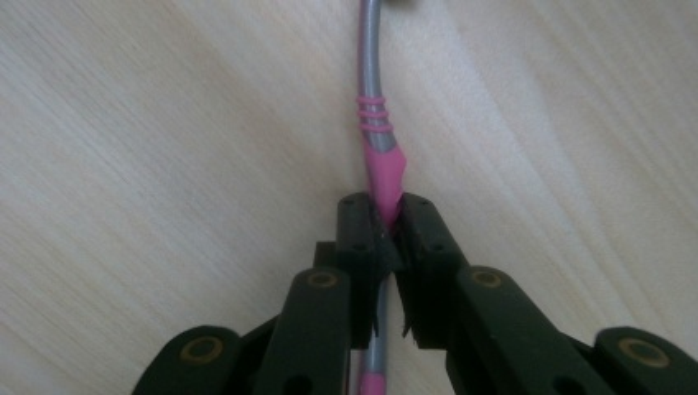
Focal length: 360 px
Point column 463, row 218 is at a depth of 114 millimetres.
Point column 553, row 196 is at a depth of 113 millimetres.
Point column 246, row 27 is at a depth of 100 millimetres.
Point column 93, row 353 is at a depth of 123 millimetres.
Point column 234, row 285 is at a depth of 118 millimetres.
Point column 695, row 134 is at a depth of 109 millimetres.
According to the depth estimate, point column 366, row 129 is 95 millimetres from the camera.
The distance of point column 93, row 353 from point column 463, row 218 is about 134 millimetres.
